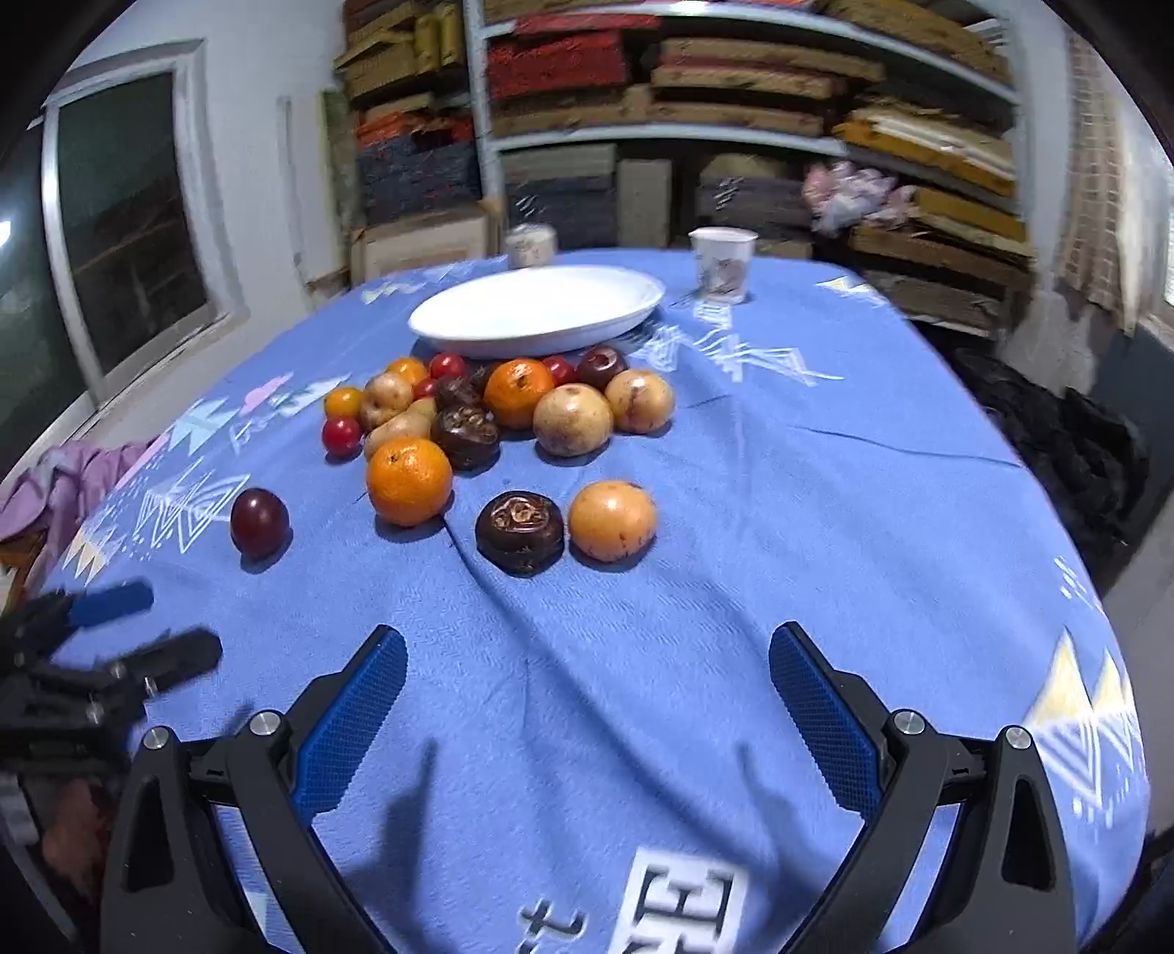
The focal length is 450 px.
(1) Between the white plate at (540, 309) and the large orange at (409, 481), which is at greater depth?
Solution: white plate
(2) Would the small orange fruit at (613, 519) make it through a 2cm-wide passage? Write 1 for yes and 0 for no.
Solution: 0
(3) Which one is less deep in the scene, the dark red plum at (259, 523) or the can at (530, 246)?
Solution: dark red plum
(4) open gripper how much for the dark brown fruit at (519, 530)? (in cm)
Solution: 4.1
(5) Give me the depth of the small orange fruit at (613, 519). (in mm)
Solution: 195
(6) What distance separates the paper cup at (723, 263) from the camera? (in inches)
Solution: 17.5
